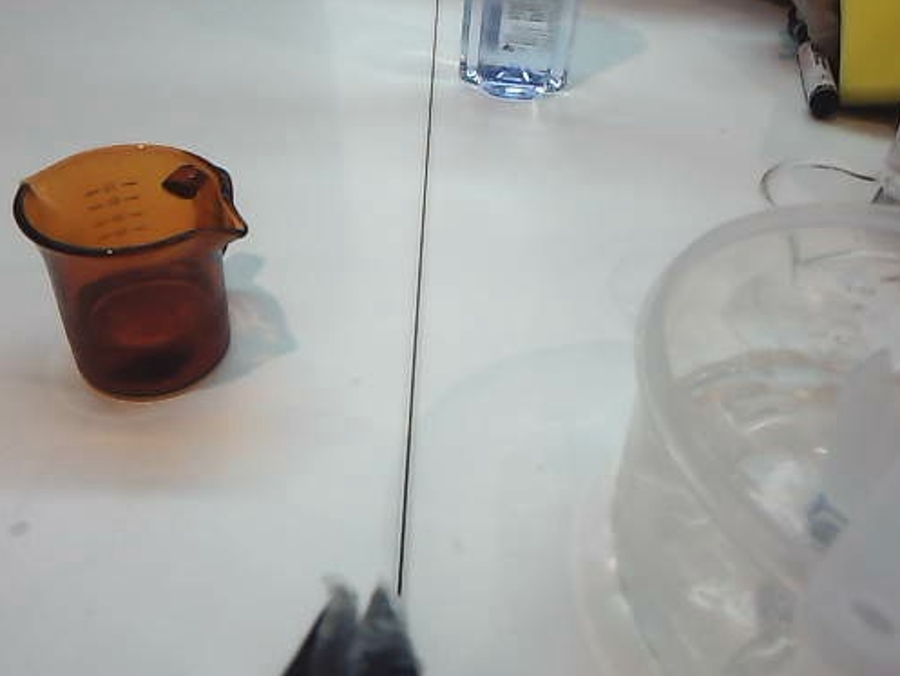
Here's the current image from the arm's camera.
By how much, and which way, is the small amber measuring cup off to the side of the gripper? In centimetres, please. left by 9.8 centimetres
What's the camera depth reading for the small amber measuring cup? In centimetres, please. 27.6 centimetres
